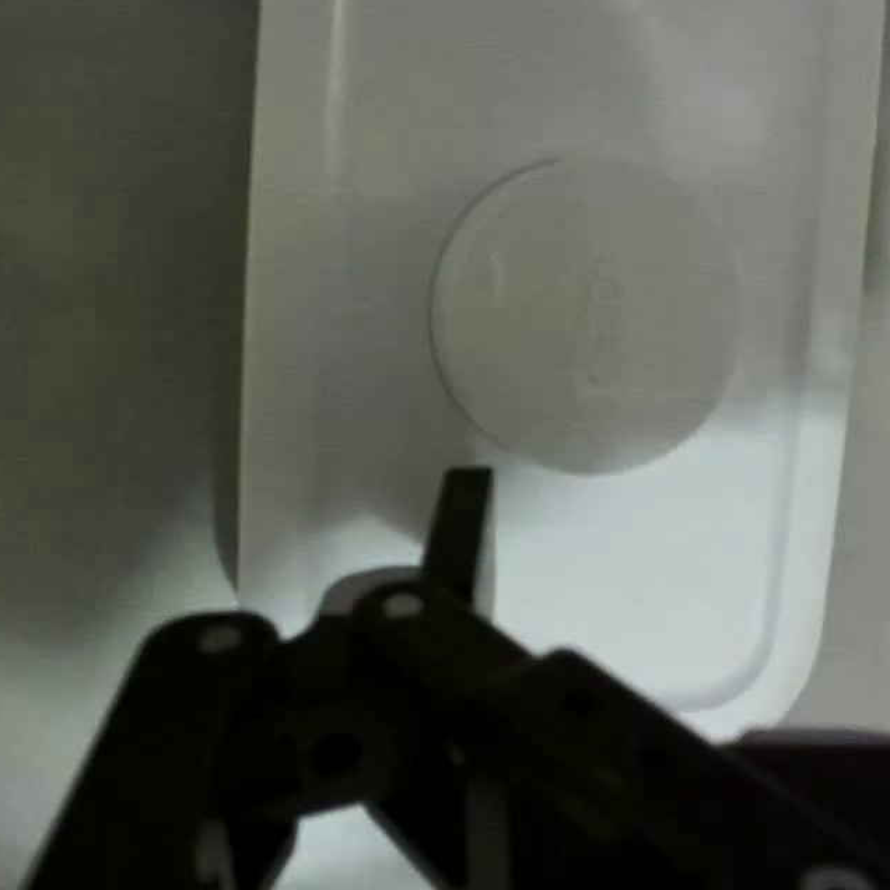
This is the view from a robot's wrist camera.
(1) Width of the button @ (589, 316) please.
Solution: 5.3 centimetres
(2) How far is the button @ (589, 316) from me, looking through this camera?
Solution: 17.5 centimetres
